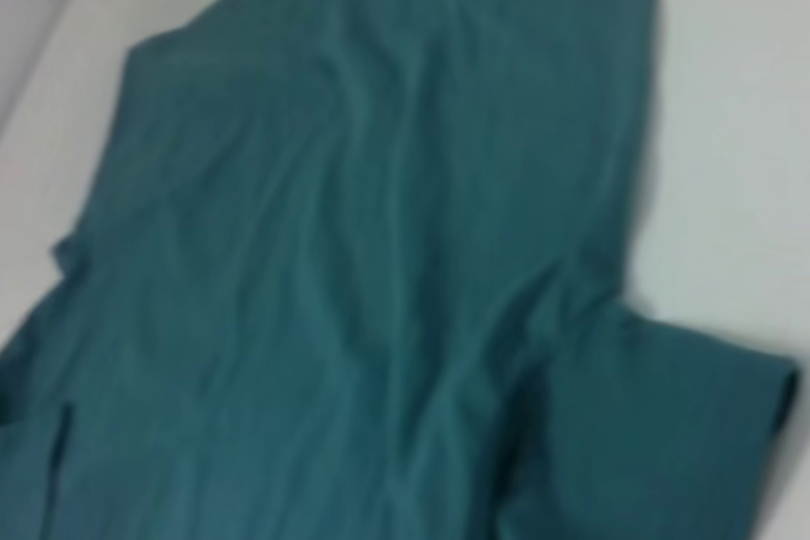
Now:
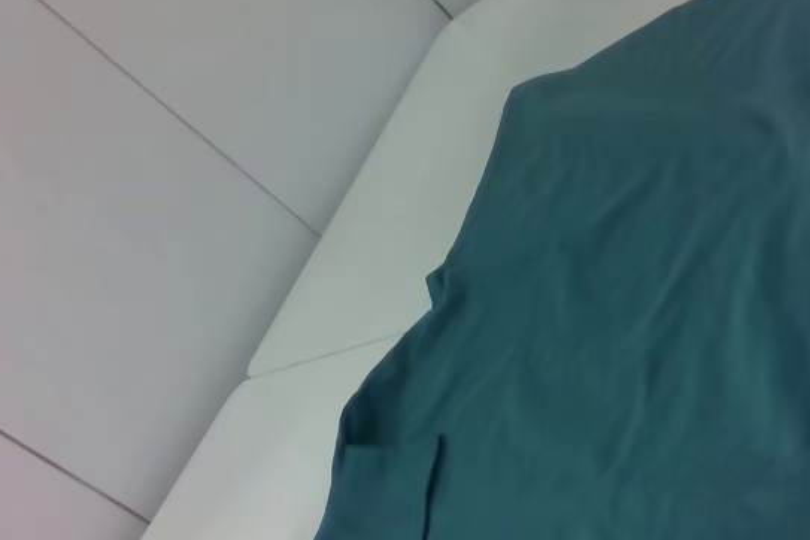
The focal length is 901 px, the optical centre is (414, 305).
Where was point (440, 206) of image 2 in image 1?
[68, 175]
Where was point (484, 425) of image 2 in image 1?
[104, 384]
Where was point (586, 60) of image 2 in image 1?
[194, 17]
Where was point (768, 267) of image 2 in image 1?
[327, 196]
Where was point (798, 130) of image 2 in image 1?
[352, 71]
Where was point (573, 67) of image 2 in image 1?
[183, 26]
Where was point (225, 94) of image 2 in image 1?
out of view
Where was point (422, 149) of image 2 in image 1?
[52, 120]
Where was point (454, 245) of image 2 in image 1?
[79, 213]
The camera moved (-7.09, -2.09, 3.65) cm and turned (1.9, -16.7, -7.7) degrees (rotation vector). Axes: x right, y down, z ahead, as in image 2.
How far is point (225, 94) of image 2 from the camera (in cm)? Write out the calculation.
Match in image 1: out of view, so can't triangulate
Depth by eye ≈ 106.9 cm
